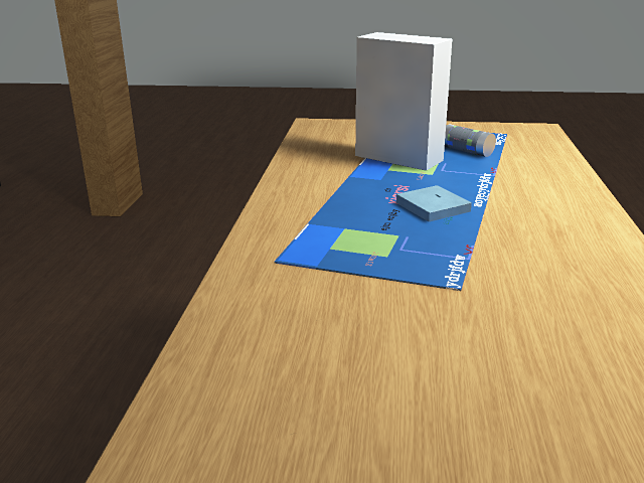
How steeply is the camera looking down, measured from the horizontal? 25 degrees.
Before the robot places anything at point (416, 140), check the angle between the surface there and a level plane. 90 degrees.
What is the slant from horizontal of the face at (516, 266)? 0 degrees.
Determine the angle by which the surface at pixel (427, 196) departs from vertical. 90 degrees.
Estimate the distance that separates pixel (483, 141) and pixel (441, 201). 28.0 centimeters.
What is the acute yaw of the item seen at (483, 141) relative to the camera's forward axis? 45 degrees.
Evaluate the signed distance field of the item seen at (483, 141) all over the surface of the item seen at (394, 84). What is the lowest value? 5.7 centimeters.
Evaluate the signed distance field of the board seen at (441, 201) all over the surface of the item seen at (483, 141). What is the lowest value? 21.0 centimeters.
